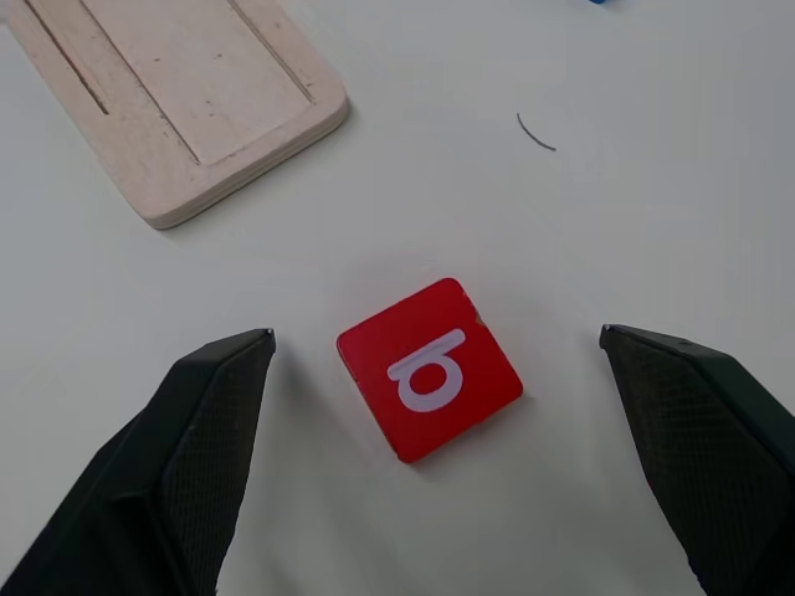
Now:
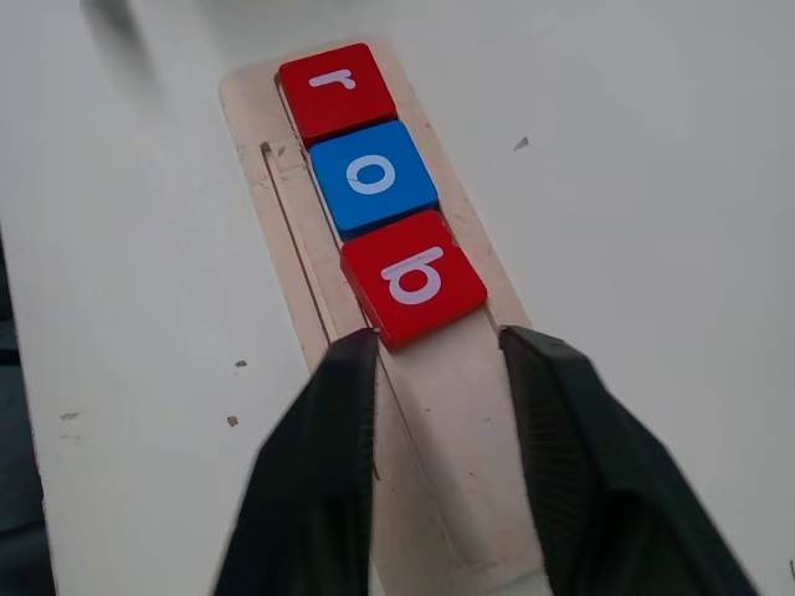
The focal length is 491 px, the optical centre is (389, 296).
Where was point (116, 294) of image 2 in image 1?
out of view
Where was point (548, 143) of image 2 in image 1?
out of view
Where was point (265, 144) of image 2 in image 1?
out of view
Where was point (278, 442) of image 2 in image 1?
on the gripper
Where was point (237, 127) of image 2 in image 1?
out of view
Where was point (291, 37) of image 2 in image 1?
out of view
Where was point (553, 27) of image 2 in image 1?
out of view
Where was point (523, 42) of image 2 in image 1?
out of view
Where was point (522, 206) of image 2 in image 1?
out of view
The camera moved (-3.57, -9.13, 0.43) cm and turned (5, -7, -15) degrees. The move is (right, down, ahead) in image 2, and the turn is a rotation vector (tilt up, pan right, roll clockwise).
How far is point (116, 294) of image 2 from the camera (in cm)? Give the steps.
In image 1: out of view, so can't triangulate
Estimated depth ≈ 14.9 cm
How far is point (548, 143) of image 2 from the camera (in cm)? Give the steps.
In image 1: out of view, so can't triangulate
Estimated depth ≈ 17.1 cm
